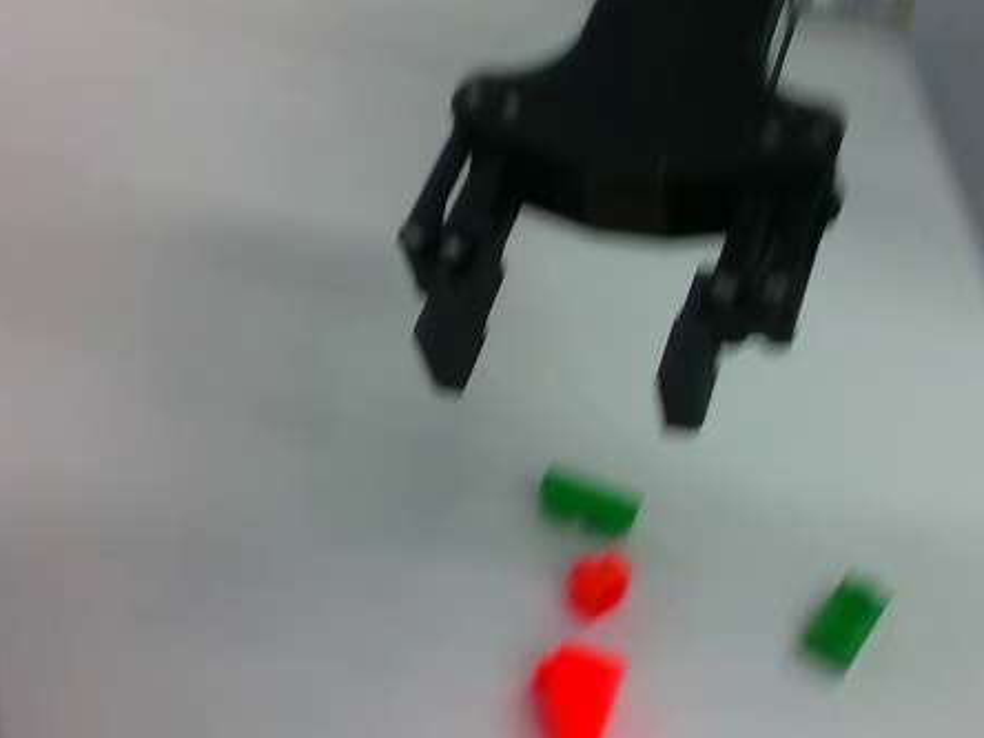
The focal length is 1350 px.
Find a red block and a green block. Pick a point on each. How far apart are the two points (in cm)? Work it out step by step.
Red block: pixel (577, 681), depth ≈ 37.0 cm
Green block: pixel (849, 615), depth ≈ 41.1 cm
Gap across the image ≈ 8.5 cm
Depth gap = 41.1 - 37.0 = 4.1 cm
Distance = sqrt(gap across the image^2 + depth gap^2) = sqrt(8.5^2 + 4.1^2) = 9.4 cm
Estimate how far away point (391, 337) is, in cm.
49.1
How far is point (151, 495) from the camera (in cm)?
41.1
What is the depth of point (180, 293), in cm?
48.7
